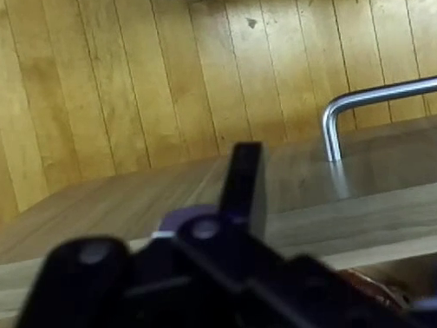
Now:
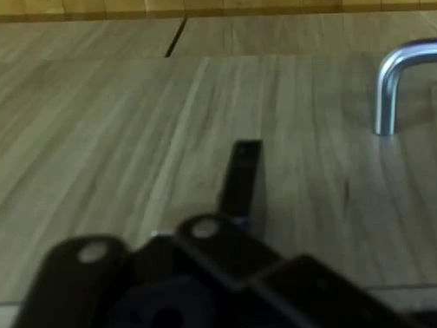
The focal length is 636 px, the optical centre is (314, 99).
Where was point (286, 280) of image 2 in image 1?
on the gripper
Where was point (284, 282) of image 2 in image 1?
on the gripper
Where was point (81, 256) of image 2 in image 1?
on the gripper
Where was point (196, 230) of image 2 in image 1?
on the gripper
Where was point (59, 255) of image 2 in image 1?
on the gripper
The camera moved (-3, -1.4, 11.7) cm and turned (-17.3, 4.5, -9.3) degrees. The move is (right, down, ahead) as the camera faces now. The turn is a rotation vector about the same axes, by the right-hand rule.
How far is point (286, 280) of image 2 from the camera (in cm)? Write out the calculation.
Match in image 1: it moves with the camera, so can't triangulate
Depth by eye ≈ 9.4 cm
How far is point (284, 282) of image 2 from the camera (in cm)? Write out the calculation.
Match in image 1: it moves with the camera, so can't triangulate
Depth by eye ≈ 9.4 cm
